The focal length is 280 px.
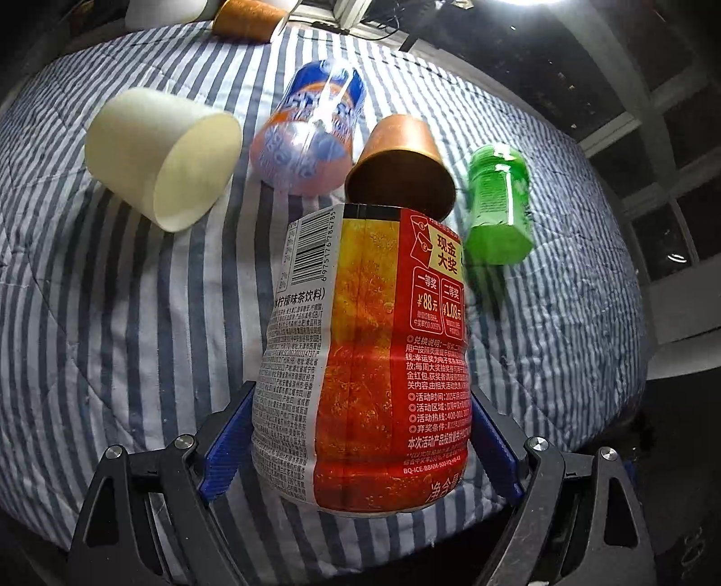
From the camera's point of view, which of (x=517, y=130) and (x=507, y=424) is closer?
(x=507, y=424)

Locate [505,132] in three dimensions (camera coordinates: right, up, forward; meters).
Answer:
(0.251, 0.306, 0.367)

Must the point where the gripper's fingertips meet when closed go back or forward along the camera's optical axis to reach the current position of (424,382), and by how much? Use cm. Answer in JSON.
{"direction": "back", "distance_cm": 5.1}

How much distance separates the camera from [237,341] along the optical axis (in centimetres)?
14.4

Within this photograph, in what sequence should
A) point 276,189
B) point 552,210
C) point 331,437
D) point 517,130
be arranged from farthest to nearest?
point 517,130 > point 552,210 > point 276,189 > point 331,437

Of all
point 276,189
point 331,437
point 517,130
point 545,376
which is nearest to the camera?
point 331,437

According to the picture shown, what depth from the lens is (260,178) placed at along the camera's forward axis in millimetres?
174

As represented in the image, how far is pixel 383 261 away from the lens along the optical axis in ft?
0.283

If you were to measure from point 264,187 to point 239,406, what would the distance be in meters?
0.148

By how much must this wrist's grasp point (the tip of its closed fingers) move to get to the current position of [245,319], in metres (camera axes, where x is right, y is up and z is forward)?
(-0.066, 0.028, 0.019)

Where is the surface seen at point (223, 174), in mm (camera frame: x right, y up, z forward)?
(-89, 86, 148)

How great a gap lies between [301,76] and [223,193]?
10.7 centimetres

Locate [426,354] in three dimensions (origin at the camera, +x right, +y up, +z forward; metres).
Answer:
(0.020, -0.014, 0.083)

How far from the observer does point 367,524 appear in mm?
144

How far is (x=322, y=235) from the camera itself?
9.4 cm

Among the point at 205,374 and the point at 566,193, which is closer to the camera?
the point at 205,374

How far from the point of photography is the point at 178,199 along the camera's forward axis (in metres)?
0.121

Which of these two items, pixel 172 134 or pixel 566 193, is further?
pixel 566 193

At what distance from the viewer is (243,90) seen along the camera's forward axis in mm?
189

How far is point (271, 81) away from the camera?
205 millimetres

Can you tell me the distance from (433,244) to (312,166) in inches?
4.18

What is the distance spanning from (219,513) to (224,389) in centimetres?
7.8

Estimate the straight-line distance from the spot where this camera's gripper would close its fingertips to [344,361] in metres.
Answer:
0.056

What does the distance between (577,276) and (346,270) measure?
1.339 ft

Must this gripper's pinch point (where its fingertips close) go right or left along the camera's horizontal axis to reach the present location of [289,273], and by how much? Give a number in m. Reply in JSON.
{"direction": "left", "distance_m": 0.026}

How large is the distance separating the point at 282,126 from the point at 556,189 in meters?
0.484

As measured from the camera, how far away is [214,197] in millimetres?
156
